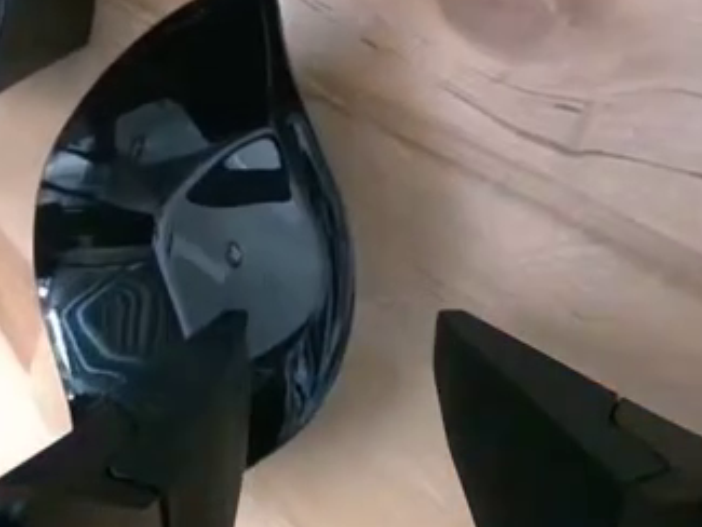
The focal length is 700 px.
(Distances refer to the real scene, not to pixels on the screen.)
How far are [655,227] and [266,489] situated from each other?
0.096 metres

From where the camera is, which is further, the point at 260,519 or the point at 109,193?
the point at 260,519

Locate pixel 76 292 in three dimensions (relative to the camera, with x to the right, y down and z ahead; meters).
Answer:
(-0.055, 0.006, 0.137)

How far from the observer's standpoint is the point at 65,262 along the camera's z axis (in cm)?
13.8

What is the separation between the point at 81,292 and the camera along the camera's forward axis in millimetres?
136

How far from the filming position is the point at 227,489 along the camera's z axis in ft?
0.283

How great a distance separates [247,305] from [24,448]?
13.5cm

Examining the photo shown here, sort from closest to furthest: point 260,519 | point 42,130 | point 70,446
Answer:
point 70,446 → point 260,519 → point 42,130

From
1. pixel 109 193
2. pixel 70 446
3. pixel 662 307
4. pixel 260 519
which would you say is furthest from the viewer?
pixel 260 519

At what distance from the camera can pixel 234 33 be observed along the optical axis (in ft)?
0.383

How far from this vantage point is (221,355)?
0.087m

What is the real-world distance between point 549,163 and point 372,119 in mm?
35

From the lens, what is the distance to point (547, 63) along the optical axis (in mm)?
114

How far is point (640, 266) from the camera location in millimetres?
109

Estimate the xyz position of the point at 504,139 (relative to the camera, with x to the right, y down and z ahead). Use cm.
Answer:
(2.5, -2.1, 11.9)

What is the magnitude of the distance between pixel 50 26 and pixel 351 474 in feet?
0.410

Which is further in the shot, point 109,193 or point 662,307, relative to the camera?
point 109,193

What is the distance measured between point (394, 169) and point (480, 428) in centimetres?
5.7

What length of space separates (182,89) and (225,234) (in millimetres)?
28

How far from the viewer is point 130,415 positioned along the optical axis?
2.74 inches

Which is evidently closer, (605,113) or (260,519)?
(605,113)

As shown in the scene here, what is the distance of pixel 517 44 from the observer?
0.117 meters

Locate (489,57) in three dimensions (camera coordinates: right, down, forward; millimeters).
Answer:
(23, -35, 120)
